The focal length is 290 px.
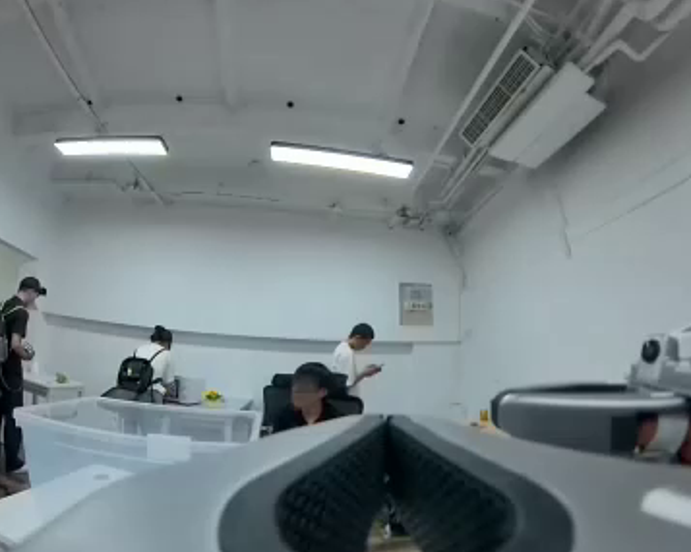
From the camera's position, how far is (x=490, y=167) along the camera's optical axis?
8.746 feet

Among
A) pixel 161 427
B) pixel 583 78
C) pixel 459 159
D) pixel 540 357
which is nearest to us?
pixel 161 427

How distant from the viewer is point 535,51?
132.7cm

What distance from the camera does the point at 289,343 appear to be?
10.813 feet

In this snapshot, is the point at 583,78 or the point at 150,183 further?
the point at 150,183

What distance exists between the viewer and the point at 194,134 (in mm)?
2717

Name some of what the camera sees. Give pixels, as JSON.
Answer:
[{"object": "basket", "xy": [130, 434]}]

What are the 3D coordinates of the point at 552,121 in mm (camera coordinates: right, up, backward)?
(1457, 1117, -1630)

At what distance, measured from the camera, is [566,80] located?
4.246 feet

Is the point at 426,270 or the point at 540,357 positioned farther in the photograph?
the point at 426,270

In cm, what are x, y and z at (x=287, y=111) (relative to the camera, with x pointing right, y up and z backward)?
(-55.8, 151.2, -247.5)

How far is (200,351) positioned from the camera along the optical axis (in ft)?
10.379

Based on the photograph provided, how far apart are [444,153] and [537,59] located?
137.2cm

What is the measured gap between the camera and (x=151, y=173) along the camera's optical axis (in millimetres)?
3268

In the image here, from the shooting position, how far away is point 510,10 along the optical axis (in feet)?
4.391

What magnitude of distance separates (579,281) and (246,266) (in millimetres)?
3392

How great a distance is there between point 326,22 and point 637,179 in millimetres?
2436

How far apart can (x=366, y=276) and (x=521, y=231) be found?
6.041ft
